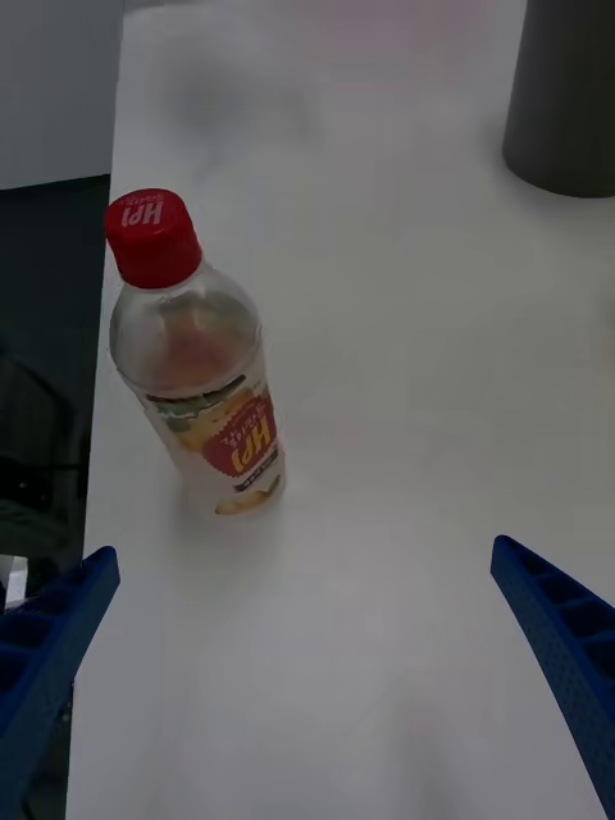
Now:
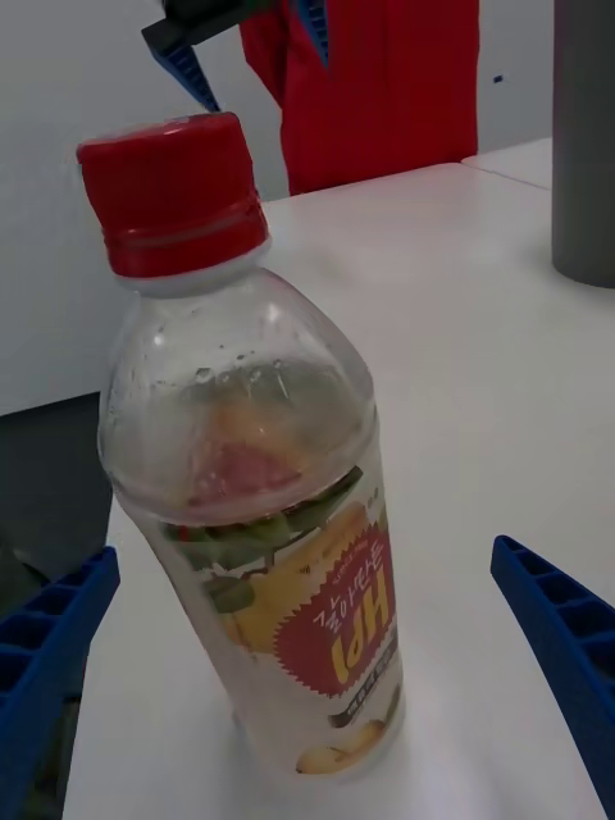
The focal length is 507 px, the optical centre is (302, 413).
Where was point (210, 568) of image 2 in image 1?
[168, 413]
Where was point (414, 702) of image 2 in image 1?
[290, 486]
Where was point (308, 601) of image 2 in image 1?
[217, 433]
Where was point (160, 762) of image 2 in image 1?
[139, 503]
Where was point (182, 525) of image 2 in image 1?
[154, 395]
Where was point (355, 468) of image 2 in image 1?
[241, 375]
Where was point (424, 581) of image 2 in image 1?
[314, 417]
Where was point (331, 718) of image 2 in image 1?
[234, 487]
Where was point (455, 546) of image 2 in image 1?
[341, 396]
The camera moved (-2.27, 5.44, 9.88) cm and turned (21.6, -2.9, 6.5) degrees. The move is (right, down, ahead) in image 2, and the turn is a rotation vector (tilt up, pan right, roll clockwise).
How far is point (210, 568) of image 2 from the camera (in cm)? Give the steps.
Same point in image 1: (168, 413)
Lens distortion: small
Corrected for the turn = (168, 413) rotated by (-21.6, 2.9, -6.5) degrees = (198, 628)
Disparity in y = 628 - 568 = 60 px
Pixels from centre = 628 - 413 = 215 px
Depth = (focal length × move down - pixels from centre × move ahead) / disparity = (507 × 5.44 - 215 × 9.88) / 60 = (2758.08 - 2124.2) / 60 = 633.88 / 60 = 10.6 cm
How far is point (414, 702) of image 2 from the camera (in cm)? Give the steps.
Same point in image 1: (290, 486)
Lens distortion: small
Corrected for the turn = (290, 486) rotated by (-21.6, 2.9, -6.5) degrees = (338, 702)
Disparity in x = 338 - 414 = -76 px
Pixels from centre = 338 - 302 = 36 px
Depth = (focal length × move right - pixels from centre × move ahead) / disparity = (507 × (-2.27) - 36 × 9.88) / (-76) = (-1150.89 - 355.68) / (-76) = -1506.57 / (-76) = 19.8 cm
